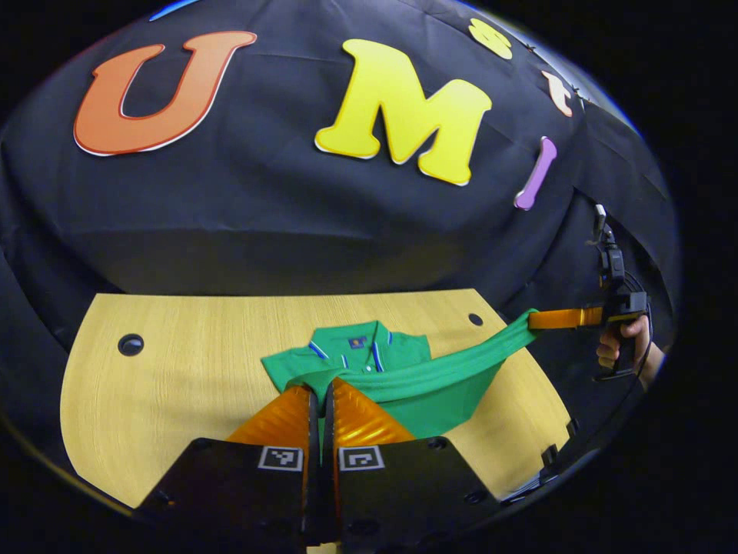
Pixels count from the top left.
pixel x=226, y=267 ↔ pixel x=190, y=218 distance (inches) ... 5.0
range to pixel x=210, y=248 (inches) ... 13.7
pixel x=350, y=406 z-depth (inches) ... 4.2
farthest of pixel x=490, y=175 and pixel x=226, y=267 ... pixel x=490, y=175
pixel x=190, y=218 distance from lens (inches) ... 11.8
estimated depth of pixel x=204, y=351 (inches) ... 14.5
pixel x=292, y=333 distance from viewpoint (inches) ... 17.9
